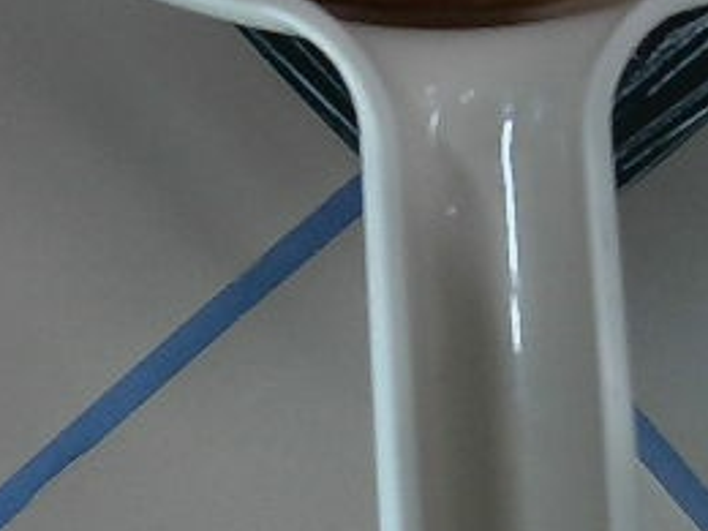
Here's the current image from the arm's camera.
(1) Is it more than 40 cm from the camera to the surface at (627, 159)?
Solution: No.
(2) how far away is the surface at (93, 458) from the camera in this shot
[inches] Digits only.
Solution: 15.2
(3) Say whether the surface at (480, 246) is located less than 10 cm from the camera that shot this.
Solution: No.
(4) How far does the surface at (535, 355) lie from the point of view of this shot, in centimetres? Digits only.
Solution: 15.4
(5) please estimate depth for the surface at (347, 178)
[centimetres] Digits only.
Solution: 36.5
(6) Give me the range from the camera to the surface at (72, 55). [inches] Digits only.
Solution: 14.3
